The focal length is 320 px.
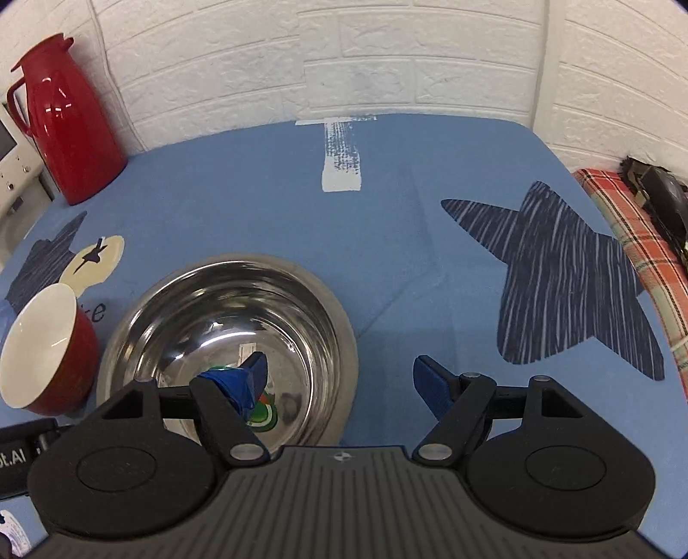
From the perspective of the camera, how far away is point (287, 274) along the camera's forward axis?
0.161 metres

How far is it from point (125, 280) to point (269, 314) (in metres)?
0.179

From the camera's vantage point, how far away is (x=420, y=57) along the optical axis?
0.368 m

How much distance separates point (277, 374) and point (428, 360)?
7.9cm

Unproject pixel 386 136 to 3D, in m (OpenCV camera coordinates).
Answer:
(0.053, -0.177, 0.366)

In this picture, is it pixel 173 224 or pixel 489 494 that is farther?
pixel 173 224

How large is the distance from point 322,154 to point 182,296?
0.249 m

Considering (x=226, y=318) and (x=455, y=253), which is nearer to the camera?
(x=226, y=318)

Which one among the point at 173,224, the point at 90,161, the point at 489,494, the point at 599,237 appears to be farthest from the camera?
the point at 90,161

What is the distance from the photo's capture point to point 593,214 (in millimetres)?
244

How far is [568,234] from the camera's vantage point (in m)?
0.229

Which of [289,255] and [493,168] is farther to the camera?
[493,168]

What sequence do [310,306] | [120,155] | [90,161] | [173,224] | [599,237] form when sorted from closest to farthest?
[310,306]
[599,237]
[173,224]
[90,161]
[120,155]

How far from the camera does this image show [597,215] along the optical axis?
24.4cm

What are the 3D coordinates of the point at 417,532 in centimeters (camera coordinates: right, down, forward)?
(1.1, 3.8, 3.6)

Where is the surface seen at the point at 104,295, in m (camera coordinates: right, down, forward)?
(-0.221, 0.014, 0.237)

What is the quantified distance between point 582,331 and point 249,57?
0.507 meters

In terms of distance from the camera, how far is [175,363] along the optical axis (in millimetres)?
160

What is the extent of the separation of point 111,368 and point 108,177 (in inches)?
17.47

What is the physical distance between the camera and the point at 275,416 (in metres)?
0.148

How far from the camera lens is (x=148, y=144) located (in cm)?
46.6

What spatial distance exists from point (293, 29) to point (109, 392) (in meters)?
0.463

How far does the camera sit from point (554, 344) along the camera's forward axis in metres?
0.168
